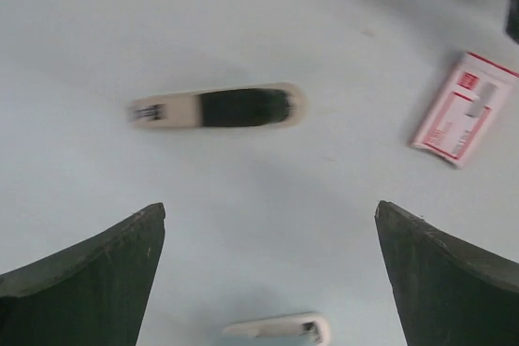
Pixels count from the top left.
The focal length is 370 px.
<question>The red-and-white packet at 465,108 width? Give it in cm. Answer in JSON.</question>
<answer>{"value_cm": 4.3}</answer>
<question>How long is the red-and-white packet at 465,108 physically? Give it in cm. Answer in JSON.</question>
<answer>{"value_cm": 7.5}</answer>
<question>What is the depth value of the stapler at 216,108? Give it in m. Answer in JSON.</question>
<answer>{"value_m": 0.293}</answer>
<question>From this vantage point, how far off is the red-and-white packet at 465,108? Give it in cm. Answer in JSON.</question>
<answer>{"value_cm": 26.4}</answer>
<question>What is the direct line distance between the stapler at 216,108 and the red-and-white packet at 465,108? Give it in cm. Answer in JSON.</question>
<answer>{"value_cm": 18.7}</answer>
